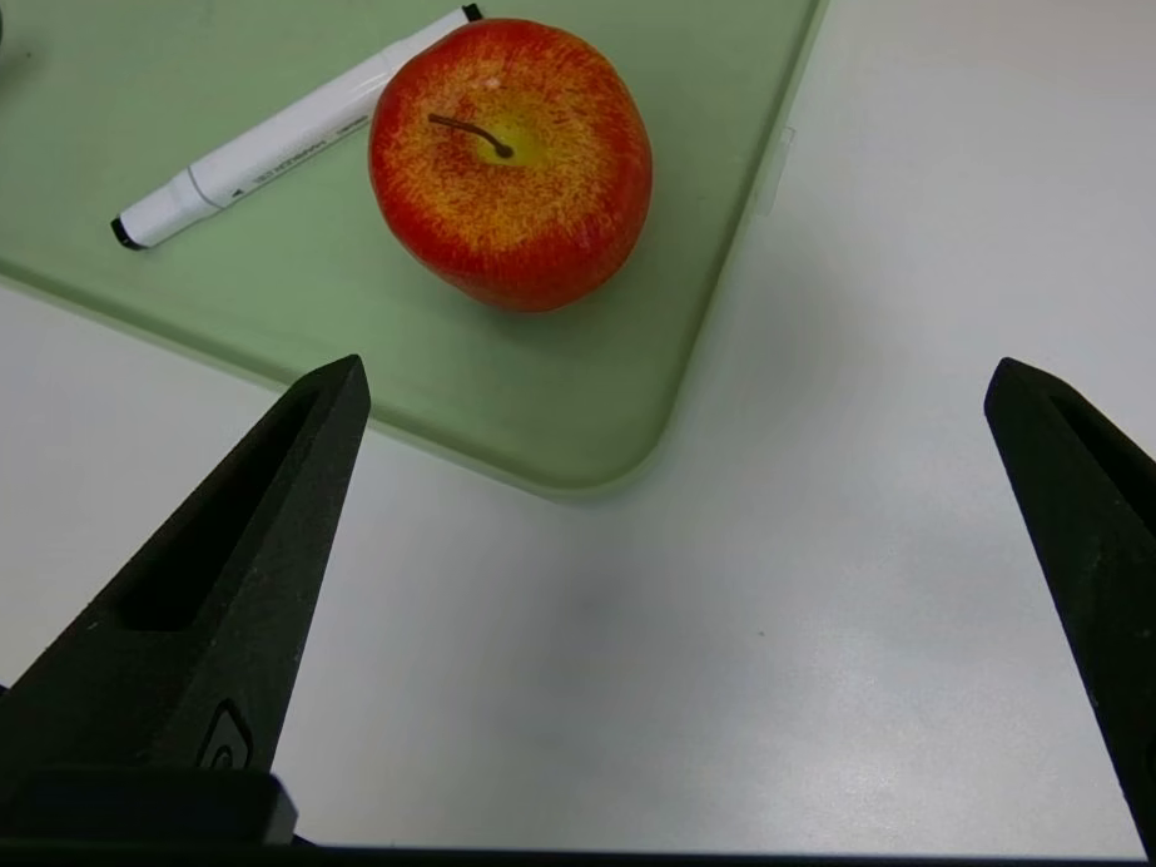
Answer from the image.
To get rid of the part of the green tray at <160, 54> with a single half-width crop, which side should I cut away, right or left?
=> Left
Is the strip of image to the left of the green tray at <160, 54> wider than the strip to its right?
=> No
